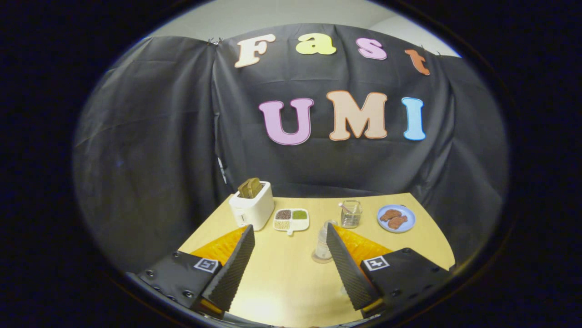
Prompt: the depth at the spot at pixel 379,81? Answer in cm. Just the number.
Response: 61.5

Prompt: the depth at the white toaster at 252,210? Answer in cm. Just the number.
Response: 50.8

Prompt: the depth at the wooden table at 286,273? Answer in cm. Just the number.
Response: 36.0

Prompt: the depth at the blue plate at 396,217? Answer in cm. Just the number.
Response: 54.3

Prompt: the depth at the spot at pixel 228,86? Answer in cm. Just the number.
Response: 72.9

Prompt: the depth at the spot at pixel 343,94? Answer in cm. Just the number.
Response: 69.0

